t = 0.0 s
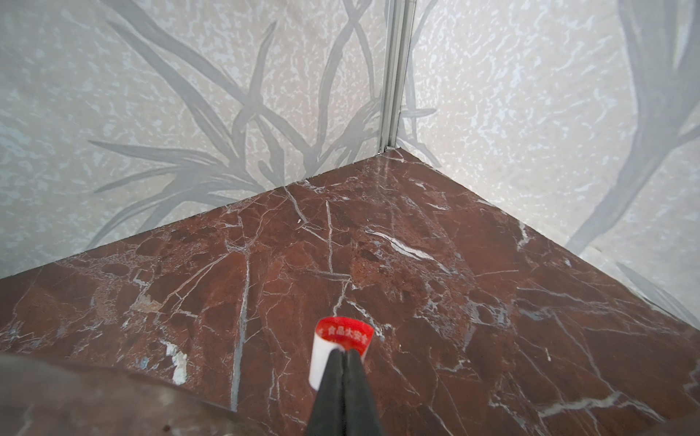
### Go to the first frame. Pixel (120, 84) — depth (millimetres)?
320 millimetres.

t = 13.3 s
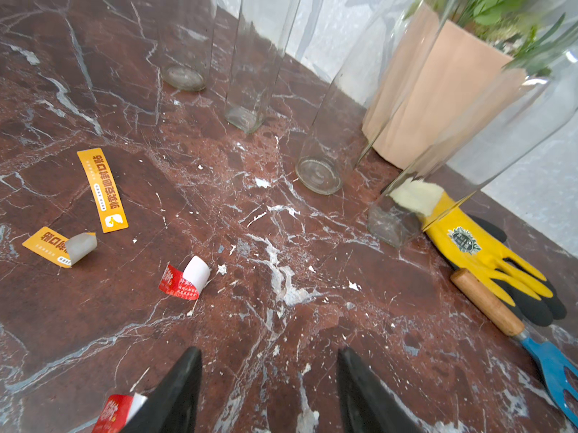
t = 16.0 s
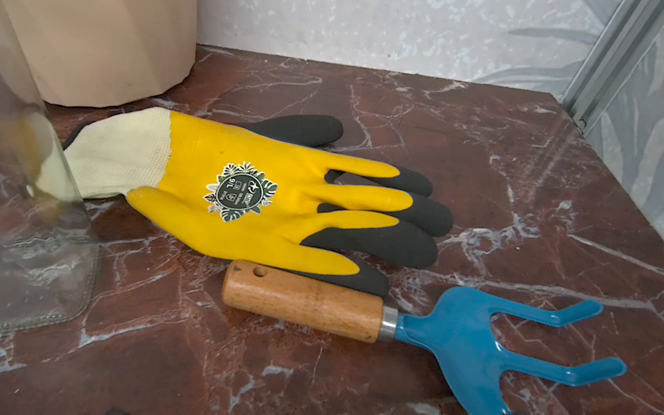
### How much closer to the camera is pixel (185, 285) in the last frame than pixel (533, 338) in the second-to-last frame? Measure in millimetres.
129 millimetres.

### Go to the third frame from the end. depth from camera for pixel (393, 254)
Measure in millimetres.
331 millimetres.

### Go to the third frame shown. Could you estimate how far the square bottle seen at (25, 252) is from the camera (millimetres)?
153 millimetres.

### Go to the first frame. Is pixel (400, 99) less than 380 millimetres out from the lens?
No.

